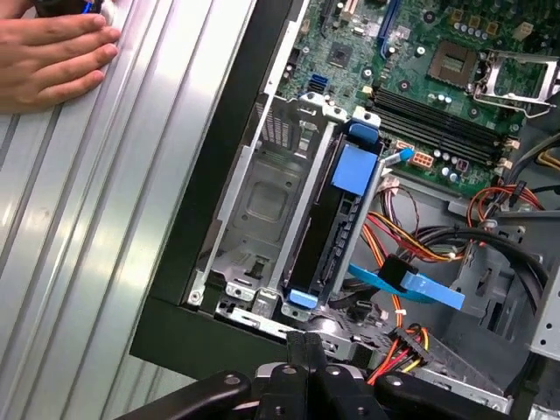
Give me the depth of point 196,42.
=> approximately 36.6 cm
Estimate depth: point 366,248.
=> approximately 35.6 cm
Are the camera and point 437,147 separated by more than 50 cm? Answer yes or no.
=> no
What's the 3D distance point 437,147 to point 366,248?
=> approximately 12.3 cm
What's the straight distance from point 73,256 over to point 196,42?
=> approximately 26.3 cm
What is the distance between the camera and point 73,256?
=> approximately 36.5 cm
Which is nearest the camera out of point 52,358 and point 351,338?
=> point 351,338
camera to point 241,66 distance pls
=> approximately 19.0 cm
